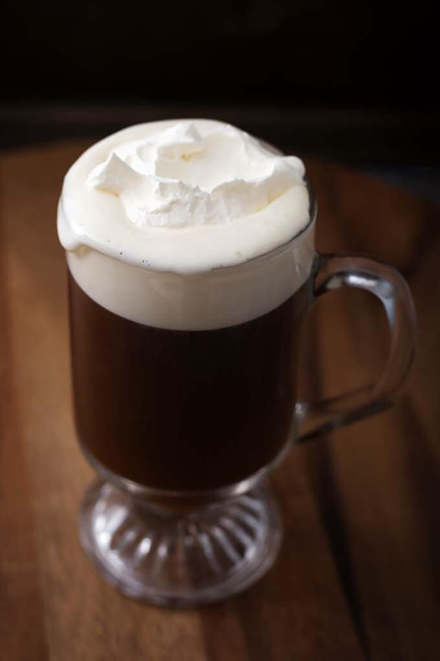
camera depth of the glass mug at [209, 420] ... 16 inches
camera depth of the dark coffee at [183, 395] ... 15 inches
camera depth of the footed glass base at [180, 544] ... 19 inches
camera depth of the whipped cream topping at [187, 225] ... 15 inches
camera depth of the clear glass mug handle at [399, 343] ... 17 inches
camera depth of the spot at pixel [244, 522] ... 19 inches
